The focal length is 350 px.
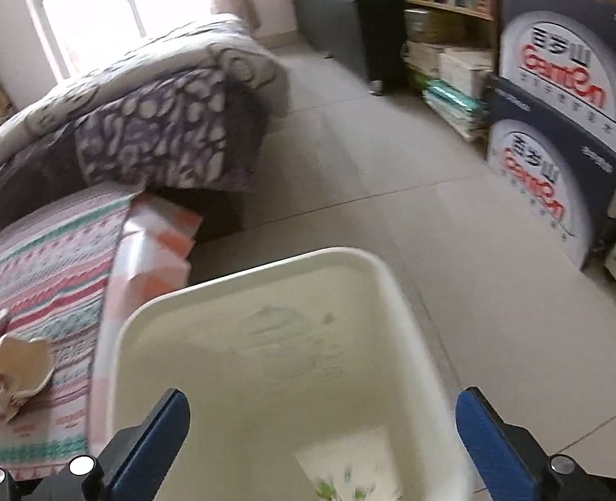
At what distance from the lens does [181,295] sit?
27.5 cm

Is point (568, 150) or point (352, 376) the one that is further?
point (568, 150)

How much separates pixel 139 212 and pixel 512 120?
700mm

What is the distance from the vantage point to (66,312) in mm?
293

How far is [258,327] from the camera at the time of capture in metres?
0.311

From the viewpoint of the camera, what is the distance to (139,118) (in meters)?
0.514

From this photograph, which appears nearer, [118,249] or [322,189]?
[118,249]

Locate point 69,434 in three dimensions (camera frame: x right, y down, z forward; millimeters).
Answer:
(-189, 133, 198)

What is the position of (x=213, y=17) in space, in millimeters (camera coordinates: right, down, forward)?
(-427, -1060, 1282)

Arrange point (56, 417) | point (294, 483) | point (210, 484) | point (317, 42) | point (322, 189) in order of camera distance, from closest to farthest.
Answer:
point (56, 417) < point (210, 484) < point (294, 483) < point (322, 189) < point (317, 42)

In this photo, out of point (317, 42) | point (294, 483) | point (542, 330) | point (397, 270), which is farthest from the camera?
point (317, 42)

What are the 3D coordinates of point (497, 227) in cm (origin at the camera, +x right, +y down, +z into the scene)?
(37.5, -5.6, 62.6)

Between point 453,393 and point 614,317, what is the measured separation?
34.5cm

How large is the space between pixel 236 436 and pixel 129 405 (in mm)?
205

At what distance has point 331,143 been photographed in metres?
0.964

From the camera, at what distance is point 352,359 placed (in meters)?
0.366

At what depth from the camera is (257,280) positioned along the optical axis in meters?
0.279

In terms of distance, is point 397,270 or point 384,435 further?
point 397,270

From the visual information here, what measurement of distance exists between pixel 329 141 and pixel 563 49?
67.6 cm

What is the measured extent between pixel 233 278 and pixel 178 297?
0.165 ft

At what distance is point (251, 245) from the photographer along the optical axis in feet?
2.357

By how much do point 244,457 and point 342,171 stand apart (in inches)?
26.48

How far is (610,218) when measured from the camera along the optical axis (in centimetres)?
42.4
